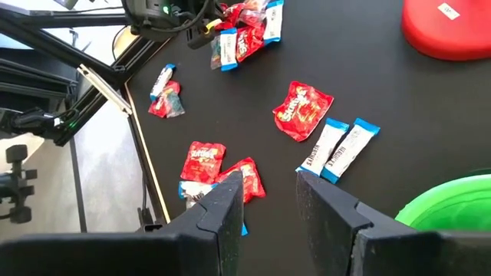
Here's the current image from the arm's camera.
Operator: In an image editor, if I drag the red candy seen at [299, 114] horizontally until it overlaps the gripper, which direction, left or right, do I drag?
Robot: left
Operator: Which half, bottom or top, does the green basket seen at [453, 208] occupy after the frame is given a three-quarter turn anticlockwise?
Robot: bottom
